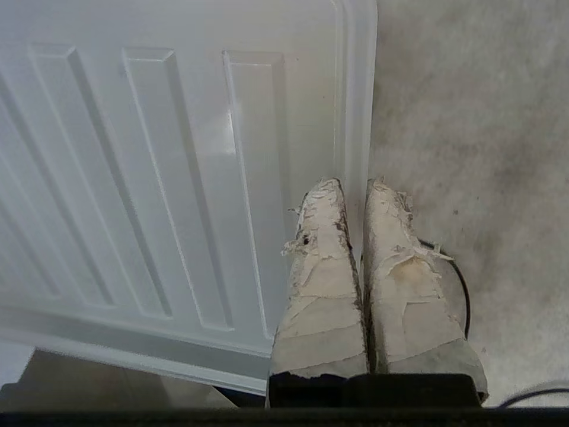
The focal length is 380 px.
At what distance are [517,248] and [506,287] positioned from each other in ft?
0.20

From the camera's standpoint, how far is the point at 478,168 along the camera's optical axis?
576 mm

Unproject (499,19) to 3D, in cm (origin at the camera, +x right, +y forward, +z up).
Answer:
(35.6, 59.6, 32.2)

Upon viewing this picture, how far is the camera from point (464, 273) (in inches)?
22.15

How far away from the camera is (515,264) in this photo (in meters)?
0.55

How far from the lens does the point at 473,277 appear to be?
56.0 cm

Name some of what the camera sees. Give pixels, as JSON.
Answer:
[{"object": "ribbed plastic lid", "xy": [134, 178]}]

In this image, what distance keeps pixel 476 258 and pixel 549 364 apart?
0.19 meters

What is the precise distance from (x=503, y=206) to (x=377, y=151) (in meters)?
0.21

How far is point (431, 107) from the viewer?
0.60 m

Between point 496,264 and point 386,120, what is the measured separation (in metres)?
0.28

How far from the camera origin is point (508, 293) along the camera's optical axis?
0.55 meters

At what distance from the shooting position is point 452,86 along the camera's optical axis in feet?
1.96

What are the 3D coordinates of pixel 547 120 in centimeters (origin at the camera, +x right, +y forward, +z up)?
(41.8, 56.6, 14.9)

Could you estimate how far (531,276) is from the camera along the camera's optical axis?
1.793 ft
